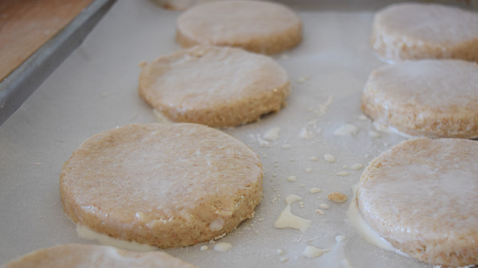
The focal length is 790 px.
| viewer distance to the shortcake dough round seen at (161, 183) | 29.0 cm. |
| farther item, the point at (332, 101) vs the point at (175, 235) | The point at (332, 101). |
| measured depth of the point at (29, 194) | 30.1 cm. |
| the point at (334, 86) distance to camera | 37.8 cm. |
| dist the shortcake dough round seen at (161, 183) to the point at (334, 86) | 12.1 cm. |
